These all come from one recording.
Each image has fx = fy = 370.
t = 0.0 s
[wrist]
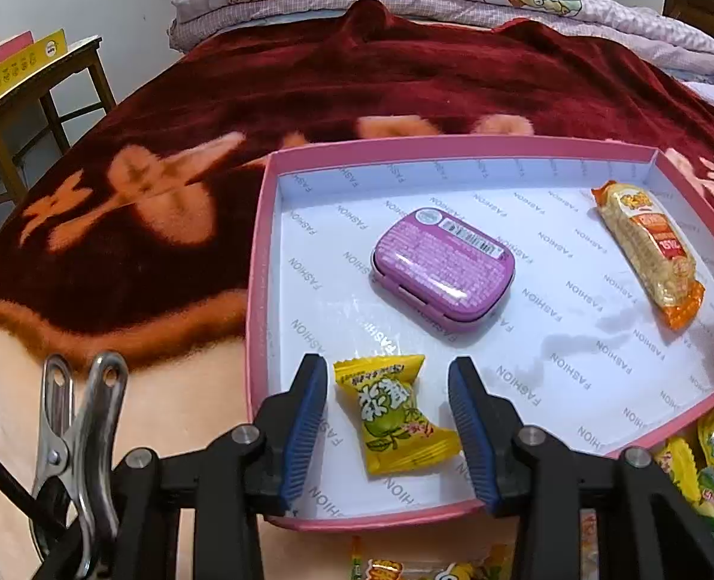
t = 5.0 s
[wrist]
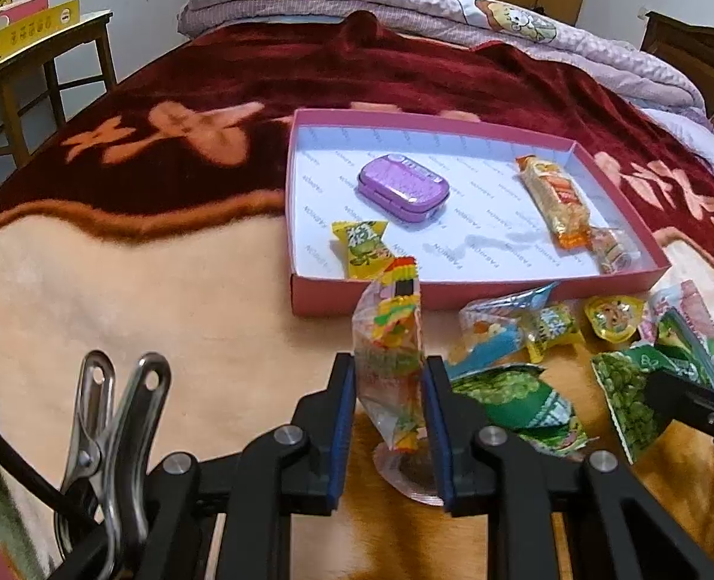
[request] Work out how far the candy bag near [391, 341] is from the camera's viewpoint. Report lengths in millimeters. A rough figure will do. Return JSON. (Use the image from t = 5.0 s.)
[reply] {"estimate_mm": 111}
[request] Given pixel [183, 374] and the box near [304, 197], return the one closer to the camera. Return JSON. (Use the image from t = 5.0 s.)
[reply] {"estimate": "pixel [183, 374]"}
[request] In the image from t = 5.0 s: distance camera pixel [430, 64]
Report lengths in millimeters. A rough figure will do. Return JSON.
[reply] {"estimate_mm": 546}
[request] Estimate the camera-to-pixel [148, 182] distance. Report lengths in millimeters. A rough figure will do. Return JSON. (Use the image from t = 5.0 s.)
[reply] {"estimate_mm": 241}
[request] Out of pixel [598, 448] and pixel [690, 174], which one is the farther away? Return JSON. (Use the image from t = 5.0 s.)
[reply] {"estimate": "pixel [690, 174]"}
